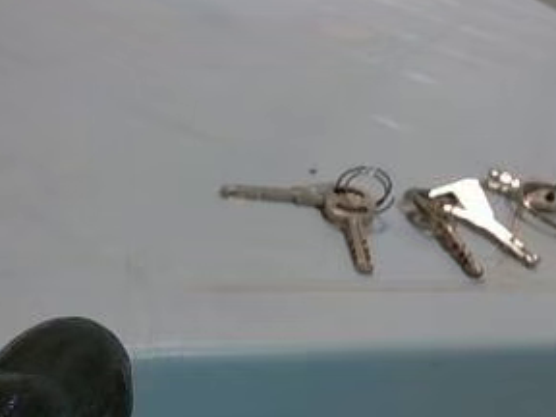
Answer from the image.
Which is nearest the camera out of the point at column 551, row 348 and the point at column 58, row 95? The point at column 551, row 348.
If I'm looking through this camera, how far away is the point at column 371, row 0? 76.0 cm.
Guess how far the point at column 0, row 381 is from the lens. 7.6 cm.
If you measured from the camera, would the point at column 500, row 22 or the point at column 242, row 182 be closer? The point at column 242, row 182.
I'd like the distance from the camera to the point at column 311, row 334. 23.2 cm.
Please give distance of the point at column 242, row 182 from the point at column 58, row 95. 11.7 cm.
